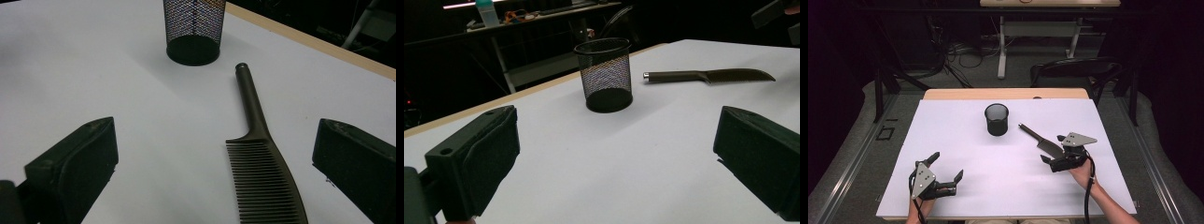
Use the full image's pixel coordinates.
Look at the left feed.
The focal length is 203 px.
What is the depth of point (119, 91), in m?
0.249
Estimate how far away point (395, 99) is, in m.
0.258
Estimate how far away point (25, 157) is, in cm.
18.3
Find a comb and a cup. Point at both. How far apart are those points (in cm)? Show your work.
Comb: at (261, 178), depth ≈ 16.8 cm
Cup: at (193, 28), depth ≈ 25.1 cm
Offset in the image plane ≈ 17.0 cm
Depth offset = 25.1 - 16.8 = 8.3 cm
Total distance = √(offset in the image plane² + depth offset²) = √(17.0² + 8.3²) = 18.9 cm
